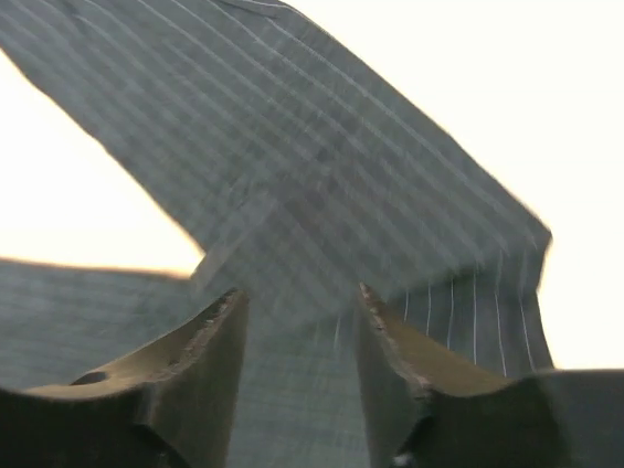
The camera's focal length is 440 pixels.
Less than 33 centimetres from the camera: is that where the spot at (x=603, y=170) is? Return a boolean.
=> true
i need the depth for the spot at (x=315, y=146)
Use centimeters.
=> roughly 24.0 centimetres
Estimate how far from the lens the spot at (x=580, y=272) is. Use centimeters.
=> roughly 21.9 centimetres
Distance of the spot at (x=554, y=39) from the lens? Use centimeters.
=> roughly 20.7 centimetres
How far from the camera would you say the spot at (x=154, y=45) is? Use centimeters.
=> roughly 25.6 centimetres
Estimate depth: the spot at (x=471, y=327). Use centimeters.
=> roughly 23.2 centimetres
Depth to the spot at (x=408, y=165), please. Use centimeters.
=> roughly 22.9 centimetres
